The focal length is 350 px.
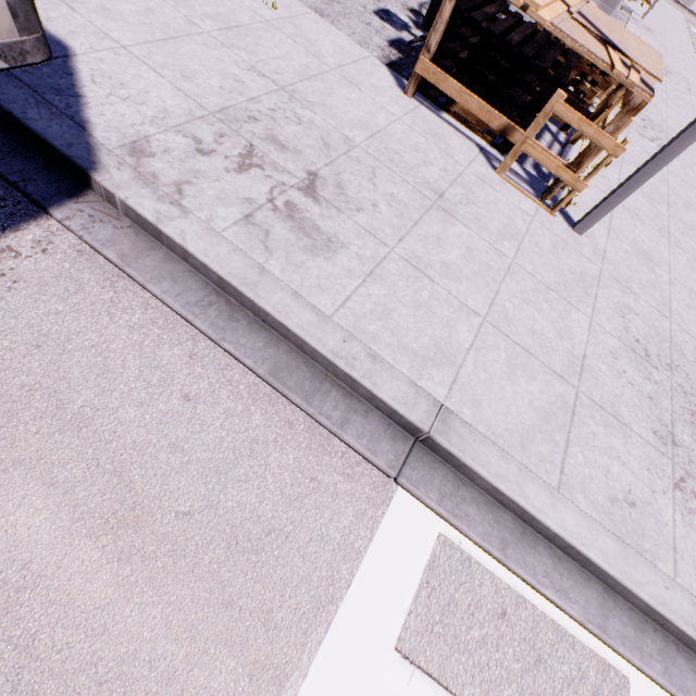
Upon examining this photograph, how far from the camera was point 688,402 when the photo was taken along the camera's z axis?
4.30 metres

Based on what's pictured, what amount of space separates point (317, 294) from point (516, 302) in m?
2.43

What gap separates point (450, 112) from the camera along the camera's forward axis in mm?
5836

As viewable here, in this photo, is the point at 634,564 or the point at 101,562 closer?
the point at 101,562

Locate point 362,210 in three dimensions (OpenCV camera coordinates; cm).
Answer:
(17, -156, 394)

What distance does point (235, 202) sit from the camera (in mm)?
3352

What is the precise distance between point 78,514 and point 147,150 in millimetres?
3121

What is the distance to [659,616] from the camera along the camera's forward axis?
2.86 meters

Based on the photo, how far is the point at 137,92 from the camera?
3611 mm

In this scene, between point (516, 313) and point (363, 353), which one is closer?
point (363, 353)

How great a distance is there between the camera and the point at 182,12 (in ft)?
15.1

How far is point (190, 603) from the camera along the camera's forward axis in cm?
209

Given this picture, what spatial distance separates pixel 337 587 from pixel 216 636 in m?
0.78

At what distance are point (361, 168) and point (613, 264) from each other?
13.6ft

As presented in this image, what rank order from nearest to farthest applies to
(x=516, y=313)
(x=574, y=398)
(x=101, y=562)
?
(x=101, y=562) < (x=574, y=398) < (x=516, y=313)

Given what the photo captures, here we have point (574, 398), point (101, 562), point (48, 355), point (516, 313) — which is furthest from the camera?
point (516, 313)

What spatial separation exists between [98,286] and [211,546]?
2177mm

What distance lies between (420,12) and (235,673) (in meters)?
12.1

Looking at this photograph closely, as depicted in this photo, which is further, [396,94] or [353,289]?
[396,94]

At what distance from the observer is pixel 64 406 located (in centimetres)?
235

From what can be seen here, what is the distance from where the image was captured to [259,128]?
4004 mm

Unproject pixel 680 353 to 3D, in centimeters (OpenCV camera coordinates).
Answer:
(455, 8, 477)

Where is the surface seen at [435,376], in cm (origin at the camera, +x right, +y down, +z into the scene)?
(80, 26, 317)
